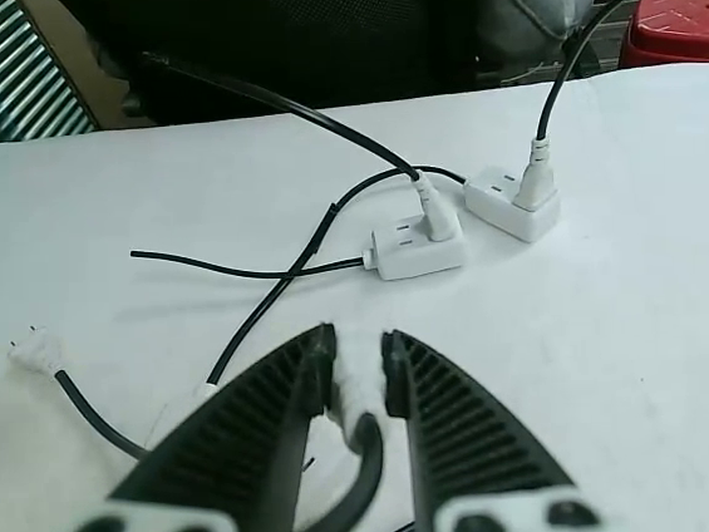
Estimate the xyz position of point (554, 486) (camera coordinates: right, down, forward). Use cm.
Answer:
(2.9, 3.2, 8.3)

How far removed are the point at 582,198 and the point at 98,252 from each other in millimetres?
313

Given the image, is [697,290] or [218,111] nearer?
[697,290]

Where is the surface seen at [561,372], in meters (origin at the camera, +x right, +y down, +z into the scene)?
(0.095, 0.049, 0.263)

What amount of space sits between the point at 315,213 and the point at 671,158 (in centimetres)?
22.2

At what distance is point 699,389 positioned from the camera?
245 mm

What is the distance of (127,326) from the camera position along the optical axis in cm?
33.5

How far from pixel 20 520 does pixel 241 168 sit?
254mm

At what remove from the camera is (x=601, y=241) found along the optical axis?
31.0 centimetres

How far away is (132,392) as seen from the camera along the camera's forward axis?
303mm

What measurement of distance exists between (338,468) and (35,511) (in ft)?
0.470

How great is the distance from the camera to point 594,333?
27.3cm

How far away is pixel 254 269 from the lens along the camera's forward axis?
0.348m

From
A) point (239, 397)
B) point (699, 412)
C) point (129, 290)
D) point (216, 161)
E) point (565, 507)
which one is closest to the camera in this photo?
point (565, 507)

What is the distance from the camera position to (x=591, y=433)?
242 millimetres

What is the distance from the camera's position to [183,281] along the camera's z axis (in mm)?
351

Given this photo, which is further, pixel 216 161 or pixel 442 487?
pixel 216 161

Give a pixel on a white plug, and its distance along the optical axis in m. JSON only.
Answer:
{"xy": [349, 403], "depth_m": 0.119}
